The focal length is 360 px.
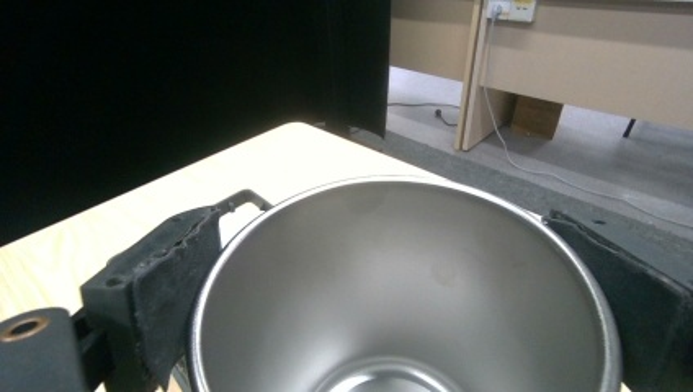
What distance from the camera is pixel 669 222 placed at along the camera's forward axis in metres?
1.308

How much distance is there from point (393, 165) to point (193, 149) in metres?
0.885

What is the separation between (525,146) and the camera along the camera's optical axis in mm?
1790

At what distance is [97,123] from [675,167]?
2.227 meters

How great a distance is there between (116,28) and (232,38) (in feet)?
1.071

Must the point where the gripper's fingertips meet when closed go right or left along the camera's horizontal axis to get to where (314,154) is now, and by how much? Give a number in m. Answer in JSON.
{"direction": "left", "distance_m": 0.052}

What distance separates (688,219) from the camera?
1318mm

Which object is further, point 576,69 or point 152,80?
point 576,69

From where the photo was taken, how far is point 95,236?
14.65 inches

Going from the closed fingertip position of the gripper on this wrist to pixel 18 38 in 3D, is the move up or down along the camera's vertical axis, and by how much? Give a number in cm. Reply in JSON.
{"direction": "up", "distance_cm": 33.8}

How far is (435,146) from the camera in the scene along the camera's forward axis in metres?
1.816

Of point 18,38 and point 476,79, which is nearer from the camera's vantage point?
point 18,38

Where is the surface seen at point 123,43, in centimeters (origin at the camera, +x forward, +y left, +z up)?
(88.4, 55.8, 38.3)

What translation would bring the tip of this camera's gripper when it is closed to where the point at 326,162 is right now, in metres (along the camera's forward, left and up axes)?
(0.358, 0.035, 0.050)

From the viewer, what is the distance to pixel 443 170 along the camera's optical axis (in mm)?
1641

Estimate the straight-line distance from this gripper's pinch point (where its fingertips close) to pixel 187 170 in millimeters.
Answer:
419

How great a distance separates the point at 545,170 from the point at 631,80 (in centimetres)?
50.0

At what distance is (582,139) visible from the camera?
5.962ft

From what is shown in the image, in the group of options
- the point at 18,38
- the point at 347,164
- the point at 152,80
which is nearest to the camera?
the point at 347,164

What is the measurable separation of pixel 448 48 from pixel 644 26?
2.265ft

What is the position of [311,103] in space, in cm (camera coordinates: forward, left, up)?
(145.6, 14.1, 37.7)

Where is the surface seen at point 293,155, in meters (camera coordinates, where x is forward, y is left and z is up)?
(0.487, 0.072, 0.054)

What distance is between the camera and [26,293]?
0.315m

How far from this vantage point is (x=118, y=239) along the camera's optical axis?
1.199 ft

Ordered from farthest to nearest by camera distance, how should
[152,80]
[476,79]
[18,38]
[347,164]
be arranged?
[476,79] → [152,80] → [18,38] → [347,164]

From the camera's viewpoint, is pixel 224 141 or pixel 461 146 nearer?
pixel 224 141

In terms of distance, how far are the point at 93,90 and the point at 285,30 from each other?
2.081 ft
